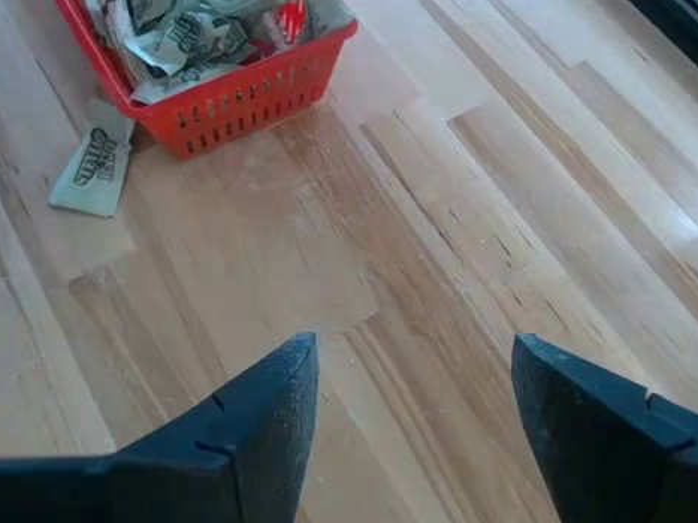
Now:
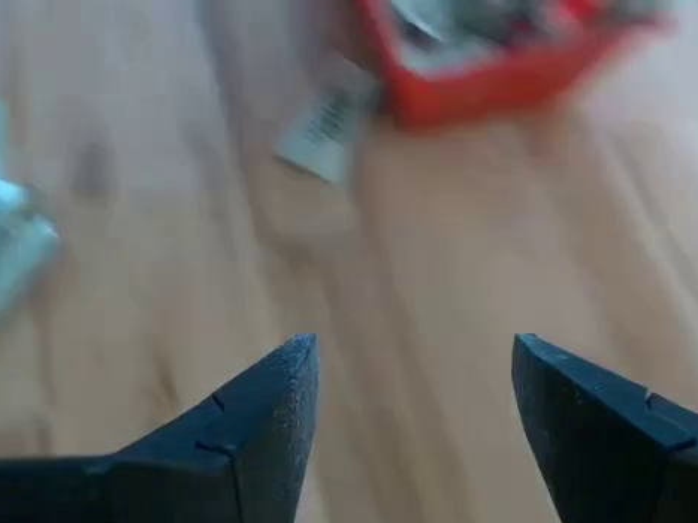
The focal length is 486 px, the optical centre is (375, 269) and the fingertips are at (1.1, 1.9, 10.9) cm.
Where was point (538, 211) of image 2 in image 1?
[305, 204]
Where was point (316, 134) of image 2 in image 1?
[86, 176]
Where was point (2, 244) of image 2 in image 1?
out of view
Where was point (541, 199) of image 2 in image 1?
[306, 193]
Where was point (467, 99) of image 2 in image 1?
[218, 120]
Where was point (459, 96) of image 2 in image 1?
[210, 119]
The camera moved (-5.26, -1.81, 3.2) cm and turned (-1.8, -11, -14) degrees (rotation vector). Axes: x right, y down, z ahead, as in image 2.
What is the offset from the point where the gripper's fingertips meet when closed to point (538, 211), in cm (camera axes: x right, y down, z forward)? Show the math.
In image 1: (305, 204)
Lens distortion: small
With the camera's turn undone = (305, 204) rotated by (1.8, 11, 14) degrees = (417, 185)
Disparity in x = 417 - 538 = -121 px
Pixels from centre = 417 - 375 = 42 px
Depth = (focal length × move right - pixels from centre × move ahead) / disparity = (486 × (-5.26) - 42 × 3.2) / (-121) = (-2556.36 - 134.4) / (-121) = -2690.76 / (-121) = 22.2 cm
Right of the camera = (x - centre x) × depth / focal length = (538 - 375) × 22.2 / 486 = 7.4 cm
Down from the camera = (y - centre y) × depth / focal length = (211 - 269) × 22.2 / 486 = -2.6 cm
Offset = (right, down, depth) - fingertips = (7.4, -2.6, 22.2) - (1.1, 1.9, 10.9) = (6.3, -4.5, 11.3) cm
Between the fingers? no
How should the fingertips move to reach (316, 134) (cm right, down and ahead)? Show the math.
In image 1: (86, 176)
Lens distortion: small
With the camera's turn undone = (86, 176) rotated by (1.8, 11, 14) degrees = (228, 117)
Disparity in x = 228 - 316 = -88 px
Pixels from centre = 228 - 375 = -147 px
Depth = (focal length × move right - pixels from centre × move ahead) / disparity = (486 × (-5.26) - (-147) × 3.2) / (-88) = (-2556.36 - (-470.4)) / (-88) = -2085.96 / (-88) = 23.7 cm
Right of the camera = (x - centre x) × depth / focal length = (316 - 375) × 23.7 / 486 = -2.9 cm
Down from the camera = (y - centre y) × depth / focal length = (134 - 269) × 23.7 / 486 = -6.6 cm
Offset = (right, down, depth) - fingertips = (-2.9, -6.6, 23.7) - (1.1, 1.9, 10.9) = (-4.0, -8.5, 12.8) cm
Between the fingers? no
